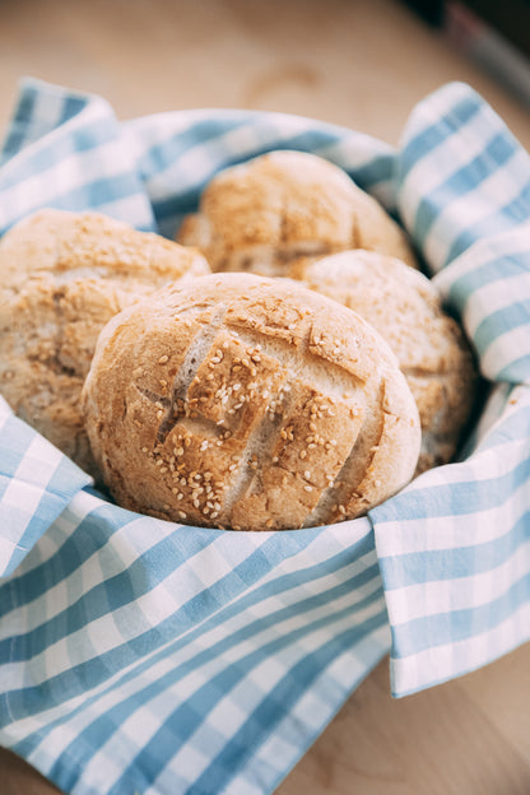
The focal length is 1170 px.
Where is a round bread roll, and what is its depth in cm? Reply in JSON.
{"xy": [249, 407], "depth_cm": 35.0}
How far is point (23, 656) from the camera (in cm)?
37.8
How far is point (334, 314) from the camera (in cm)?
36.4
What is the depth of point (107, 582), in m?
0.356
